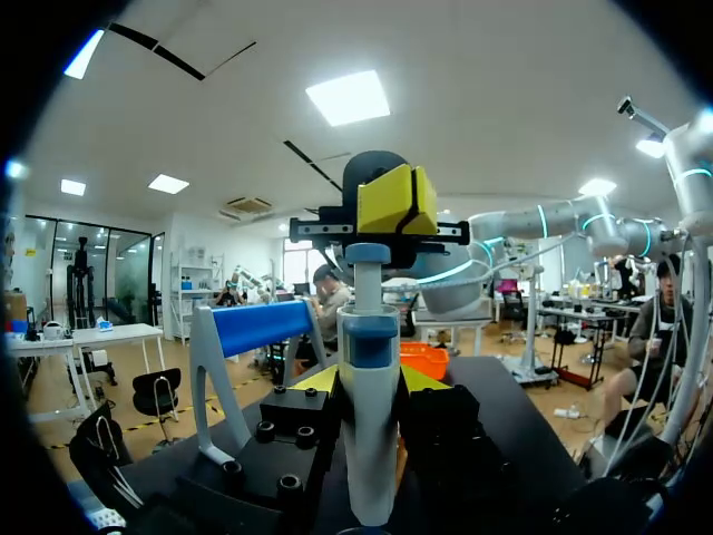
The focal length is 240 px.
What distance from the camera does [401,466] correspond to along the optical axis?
280 millimetres

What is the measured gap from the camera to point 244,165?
2512 mm

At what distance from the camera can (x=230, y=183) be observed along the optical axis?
2.93 meters

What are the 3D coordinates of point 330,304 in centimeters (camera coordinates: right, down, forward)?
(-30.7, 21.5, 192.0)

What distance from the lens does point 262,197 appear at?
369.6cm

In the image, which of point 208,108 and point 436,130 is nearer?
point 208,108

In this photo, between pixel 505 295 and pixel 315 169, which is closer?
pixel 315 169

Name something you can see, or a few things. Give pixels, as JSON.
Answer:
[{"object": "pipette", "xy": [368, 447]}]

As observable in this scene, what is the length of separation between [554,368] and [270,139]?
4065mm

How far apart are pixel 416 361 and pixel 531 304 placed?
86.82 inches

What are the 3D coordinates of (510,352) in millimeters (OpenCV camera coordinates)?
(2161, 1120, 2986)

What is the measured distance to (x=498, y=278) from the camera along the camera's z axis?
193.74 inches

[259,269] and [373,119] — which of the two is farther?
[259,269]

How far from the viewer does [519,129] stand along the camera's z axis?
1766mm

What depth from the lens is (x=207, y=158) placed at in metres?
2.14

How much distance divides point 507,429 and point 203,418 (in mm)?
562

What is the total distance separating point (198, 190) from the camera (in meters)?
2.89

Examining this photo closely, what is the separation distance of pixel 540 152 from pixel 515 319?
3.34m
